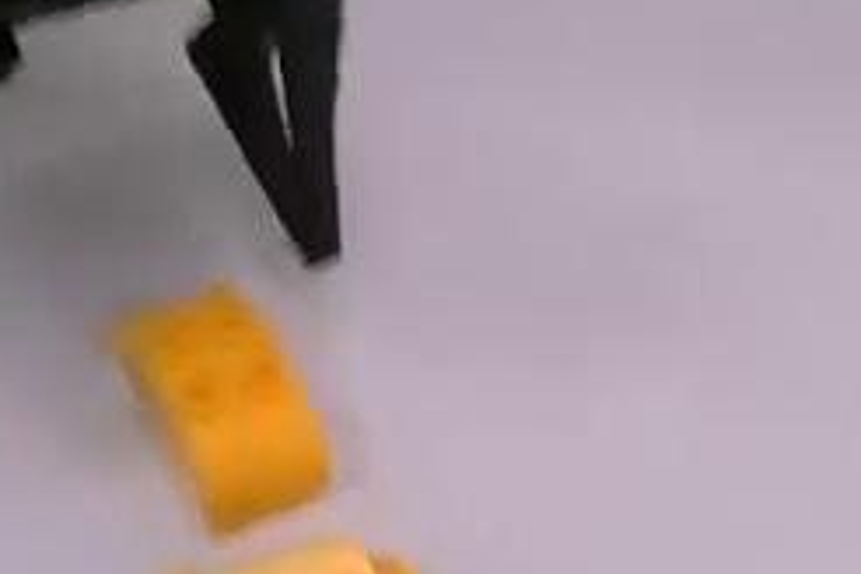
> Please estimate the real-world length of the block seen at (229,407), taking its longest visible dimension. Reply in plain English.
0.059m end to end.
> In the real world, how wide is the block seen at (229,407)? Reply in plain English.
0.037m
